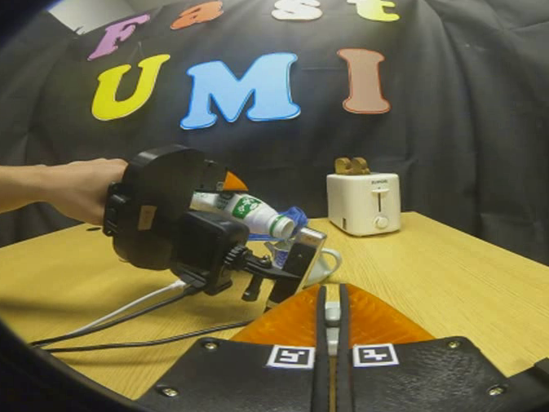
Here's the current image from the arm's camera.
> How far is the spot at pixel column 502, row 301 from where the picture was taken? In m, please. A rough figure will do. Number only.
0.16
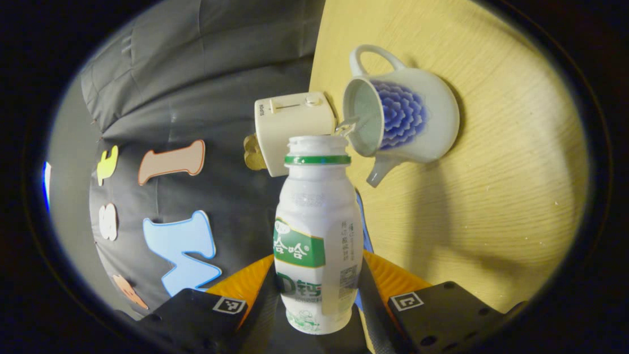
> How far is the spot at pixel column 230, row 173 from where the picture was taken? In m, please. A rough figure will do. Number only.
0.54
